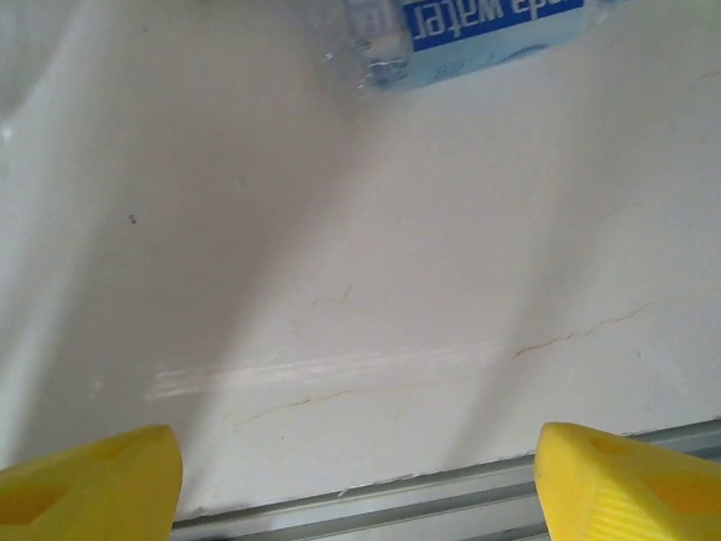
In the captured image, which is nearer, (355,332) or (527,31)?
(527,31)

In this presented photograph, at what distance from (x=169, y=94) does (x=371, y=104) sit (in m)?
0.090

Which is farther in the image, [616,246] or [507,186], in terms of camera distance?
[616,246]

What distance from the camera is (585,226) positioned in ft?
0.905

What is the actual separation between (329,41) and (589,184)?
0.523 feet

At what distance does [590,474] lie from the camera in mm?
74

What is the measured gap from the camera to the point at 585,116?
264 mm

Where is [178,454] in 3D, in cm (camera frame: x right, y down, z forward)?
(-3.5, 3.6, 9.4)

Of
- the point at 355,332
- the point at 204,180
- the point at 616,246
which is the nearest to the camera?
the point at 204,180

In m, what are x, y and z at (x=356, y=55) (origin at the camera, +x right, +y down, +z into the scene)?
(-0.001, -0.077, 0.175)

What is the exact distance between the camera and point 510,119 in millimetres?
251

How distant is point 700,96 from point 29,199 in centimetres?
34.9

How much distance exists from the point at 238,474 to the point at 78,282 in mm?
119

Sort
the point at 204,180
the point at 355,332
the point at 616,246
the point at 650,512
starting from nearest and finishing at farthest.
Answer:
the point at 650,512 → the point at 204,180 → the point at 355,332 → the point at 616,246

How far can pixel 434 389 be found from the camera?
0.875 feet

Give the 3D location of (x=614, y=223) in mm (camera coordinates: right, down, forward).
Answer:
(144, -27, 281)

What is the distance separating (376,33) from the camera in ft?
0.560

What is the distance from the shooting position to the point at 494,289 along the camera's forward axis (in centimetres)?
26.6

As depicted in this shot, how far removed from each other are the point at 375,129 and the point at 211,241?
93 millimetres

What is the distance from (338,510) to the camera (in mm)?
265

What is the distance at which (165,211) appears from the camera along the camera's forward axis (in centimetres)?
21.2

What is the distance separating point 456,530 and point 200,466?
15.4 centimetres

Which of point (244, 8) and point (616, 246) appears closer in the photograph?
point (244, 8)
